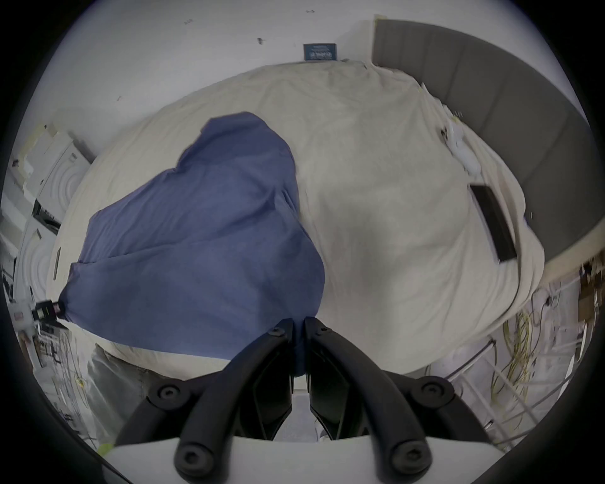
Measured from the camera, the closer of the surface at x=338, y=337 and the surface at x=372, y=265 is the surface at x=338, y=337.
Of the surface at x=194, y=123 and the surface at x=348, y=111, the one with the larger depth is the surface at x=194, y=123.
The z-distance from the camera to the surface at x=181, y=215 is 23.8 centimeters.
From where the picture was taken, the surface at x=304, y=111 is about 32.4 centimeters away.
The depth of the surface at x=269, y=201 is 22.5 centimeters.
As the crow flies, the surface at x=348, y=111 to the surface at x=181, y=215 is 38.2 centimeters.
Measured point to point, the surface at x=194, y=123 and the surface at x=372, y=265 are 56.7 centimeters apart.
